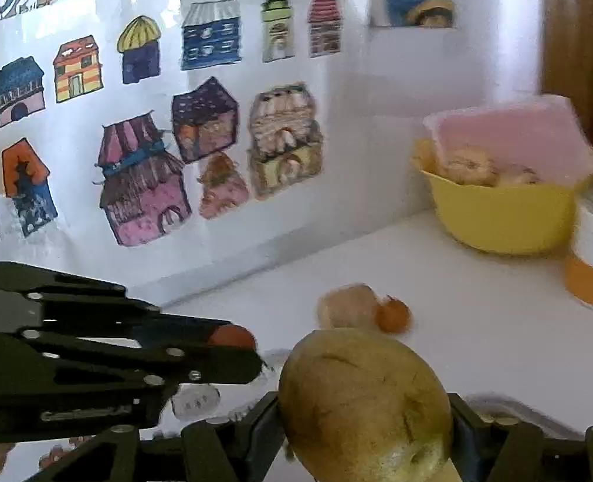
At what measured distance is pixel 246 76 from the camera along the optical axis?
0.368 meters

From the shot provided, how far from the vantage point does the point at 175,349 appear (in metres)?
0.174

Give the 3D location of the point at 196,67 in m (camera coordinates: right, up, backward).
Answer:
(-0.086, 0.145, -0.339)

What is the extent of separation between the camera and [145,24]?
30.6cm

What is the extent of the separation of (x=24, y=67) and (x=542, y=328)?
477mm

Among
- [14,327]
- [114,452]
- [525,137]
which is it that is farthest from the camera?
[525,137]

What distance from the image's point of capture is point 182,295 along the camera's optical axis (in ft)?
1.398

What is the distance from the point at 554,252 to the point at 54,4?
1.759 ft

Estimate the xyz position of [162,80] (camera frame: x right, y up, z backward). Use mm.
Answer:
(-111, 131, -329)

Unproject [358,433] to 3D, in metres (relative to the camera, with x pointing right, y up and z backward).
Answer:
(0.014, -0.046, -0.096)

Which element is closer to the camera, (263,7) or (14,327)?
(14,327)

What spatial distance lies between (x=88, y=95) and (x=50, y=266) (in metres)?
0.148

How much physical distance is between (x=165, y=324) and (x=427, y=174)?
0.280 metres

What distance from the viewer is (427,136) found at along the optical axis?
0.500 m

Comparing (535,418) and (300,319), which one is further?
(300,319)

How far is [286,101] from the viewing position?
39.9 centimetres

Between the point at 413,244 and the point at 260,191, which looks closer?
the point at 260,191

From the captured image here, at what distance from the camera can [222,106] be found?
0.363 m

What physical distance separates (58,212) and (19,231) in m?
0.041

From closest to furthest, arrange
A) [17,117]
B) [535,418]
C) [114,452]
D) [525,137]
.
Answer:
[114,452] < [535,418] < [17,117] < [525,137]

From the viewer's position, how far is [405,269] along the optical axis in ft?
1.406

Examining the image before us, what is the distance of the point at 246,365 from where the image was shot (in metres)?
0.194

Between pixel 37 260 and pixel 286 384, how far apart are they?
318mm
